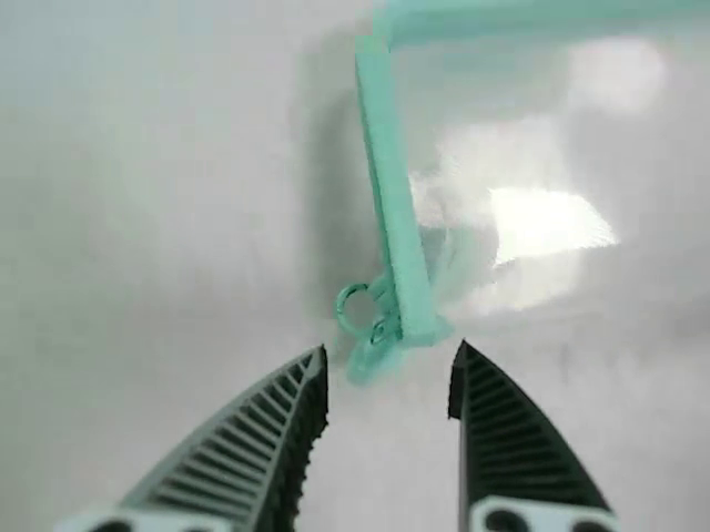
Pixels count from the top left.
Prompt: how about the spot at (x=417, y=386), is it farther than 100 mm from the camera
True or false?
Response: true

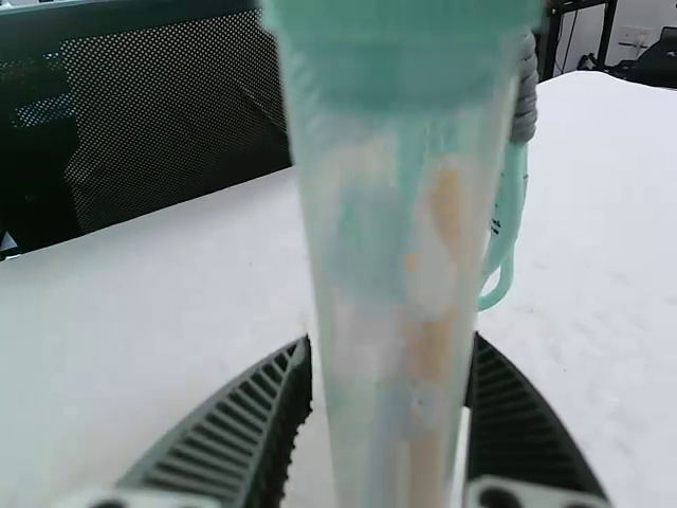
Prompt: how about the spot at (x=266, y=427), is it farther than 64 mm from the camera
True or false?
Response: true

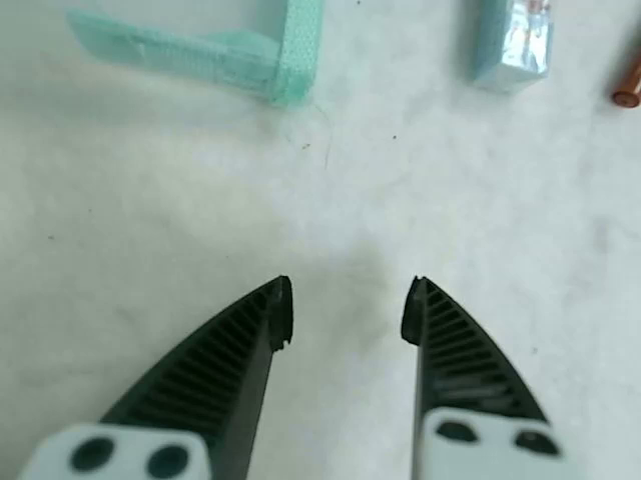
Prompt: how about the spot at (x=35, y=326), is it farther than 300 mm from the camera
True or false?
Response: false

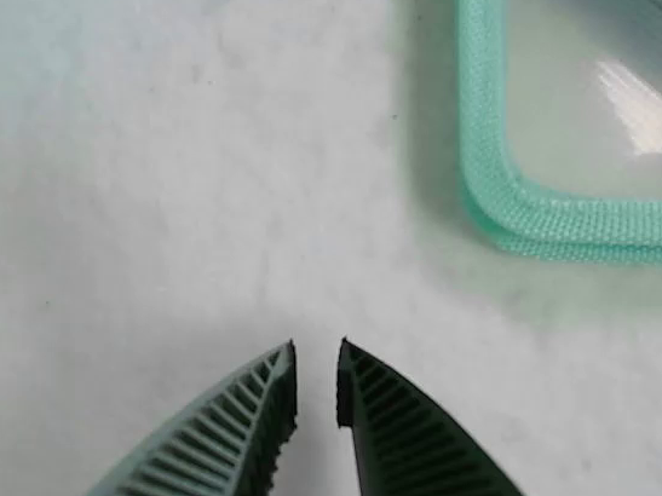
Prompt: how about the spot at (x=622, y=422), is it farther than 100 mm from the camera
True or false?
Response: true

